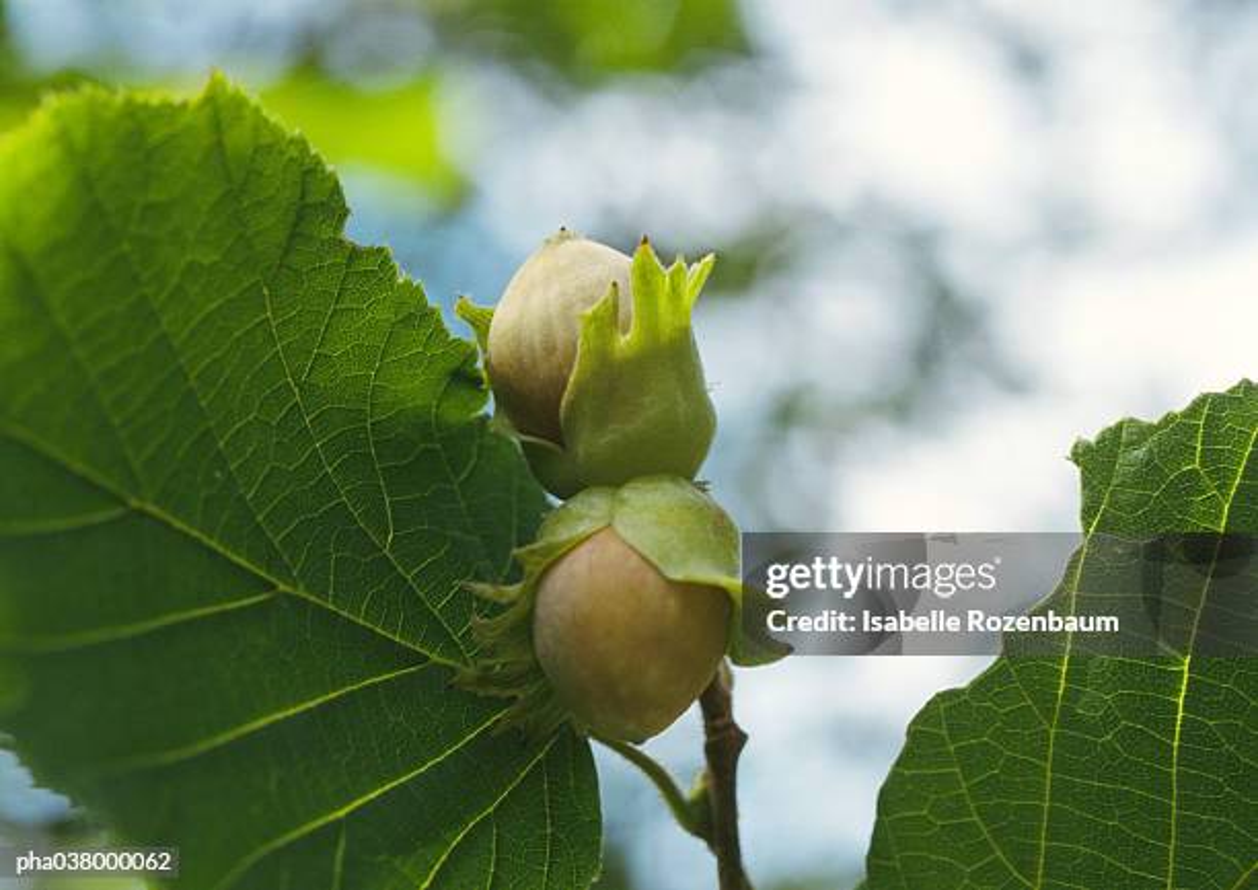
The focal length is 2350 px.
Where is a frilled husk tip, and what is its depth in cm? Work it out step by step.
Position in the image: (625, 385)
Edge pixels: (570, 496), (683, 260)
Size in the image = √((683 − 570)² + (496 − 260)²) = 262 px
True size ≈ 2.2 cm
Distance = focal length × true size / size in the image = 2350 × 2.2 / 262 = 19.7 cm
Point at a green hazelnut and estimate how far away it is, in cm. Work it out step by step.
Position in the image: (619, 611)
Edge pixels: (488, 693), (734, 533)
Size in the image = √((734 − 488)² + (693 − 533)²) = 293 px
True size ≈ 2.4 cm
Distance = focal length × true size / size in the image = 2350 × 2.4 / 293 = 19.2 cm
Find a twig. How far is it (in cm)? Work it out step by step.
Position in the image: (662, 786)
Edge pixels: (601, 736), (710, 845)
Size in the image = √((710 − 601)² + (845 − 736)²) = 154 px
True size ≈ 1.4 cm
Distance = focal length × true size / size in the image = 2350 × 1.4 / 154 = 21.4 cm
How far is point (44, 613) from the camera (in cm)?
17.6
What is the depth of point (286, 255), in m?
0.195
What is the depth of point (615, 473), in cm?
19.8
